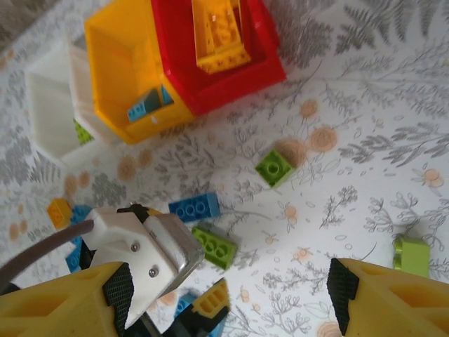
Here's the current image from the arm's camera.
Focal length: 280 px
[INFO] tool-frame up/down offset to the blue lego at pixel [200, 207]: down: 11.9 centimeters
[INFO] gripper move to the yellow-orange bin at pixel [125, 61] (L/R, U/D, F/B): left: 15.5 centimeters, up: 4.3 centimeters, forward: 38.4 centimeters
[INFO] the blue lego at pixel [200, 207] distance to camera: 34.6 centimeters
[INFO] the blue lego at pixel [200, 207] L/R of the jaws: left
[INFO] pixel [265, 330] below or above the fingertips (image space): below
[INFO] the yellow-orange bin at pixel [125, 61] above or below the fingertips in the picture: above
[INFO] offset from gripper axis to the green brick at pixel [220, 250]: left: 0.7 centimeters, down: 16.5 centimeters
